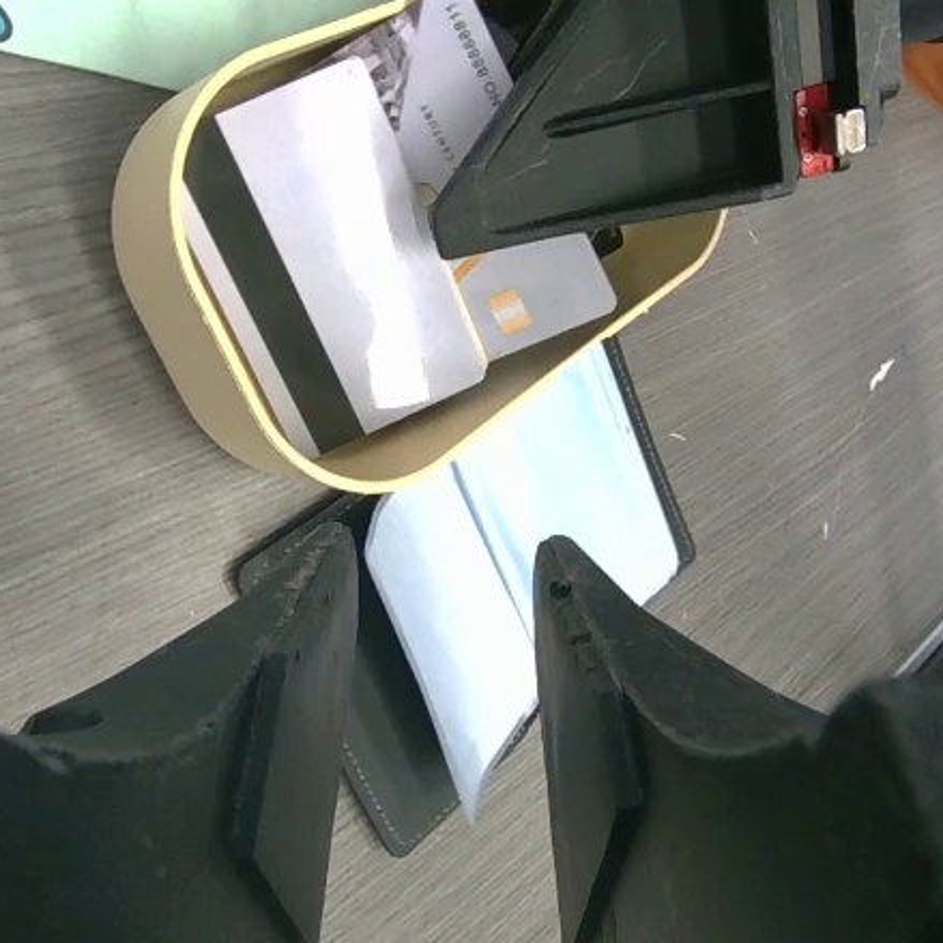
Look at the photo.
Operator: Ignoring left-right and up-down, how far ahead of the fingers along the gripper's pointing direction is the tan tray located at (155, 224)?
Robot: 0.070 m.
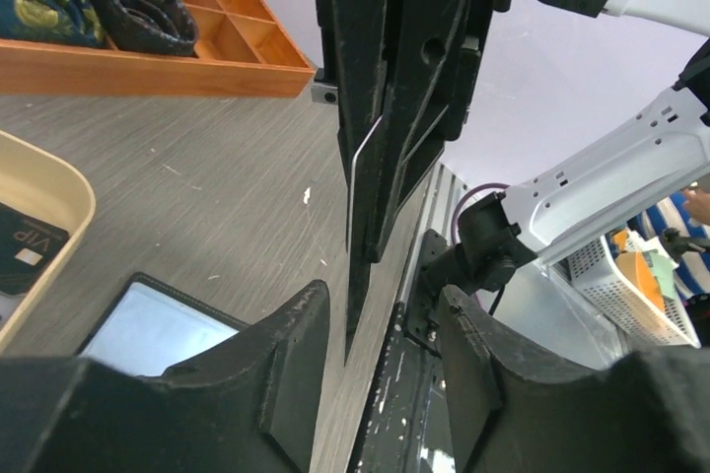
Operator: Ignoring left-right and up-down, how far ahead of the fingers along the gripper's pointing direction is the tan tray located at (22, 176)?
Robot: 0.134 m.
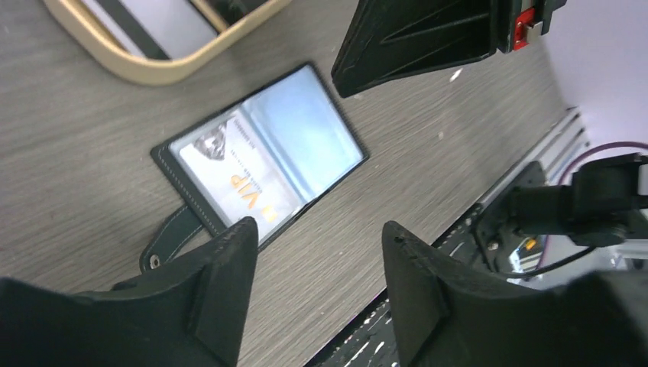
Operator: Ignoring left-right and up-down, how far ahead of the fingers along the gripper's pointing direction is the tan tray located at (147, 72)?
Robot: 0.094 m.
